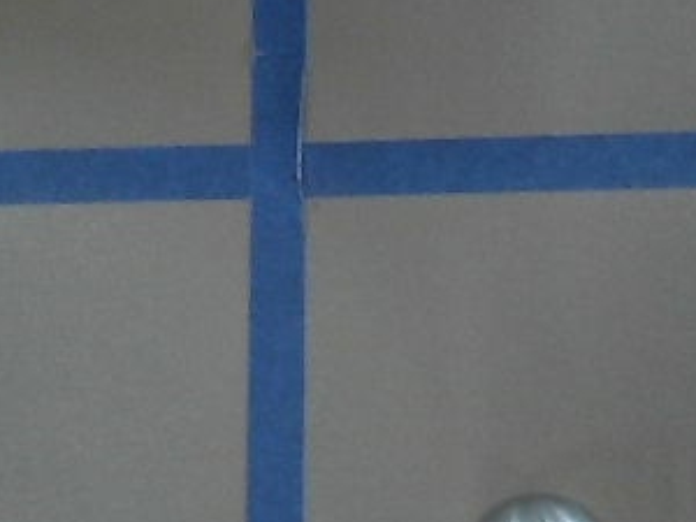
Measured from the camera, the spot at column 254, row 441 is 7 inches away.
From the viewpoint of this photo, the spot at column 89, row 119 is 8 inches away.
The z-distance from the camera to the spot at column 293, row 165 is 8 inches.
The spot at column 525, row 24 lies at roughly 8 inches from the camera.
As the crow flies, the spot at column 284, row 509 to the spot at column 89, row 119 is 3 inches.
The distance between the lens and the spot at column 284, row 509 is 7 inches.
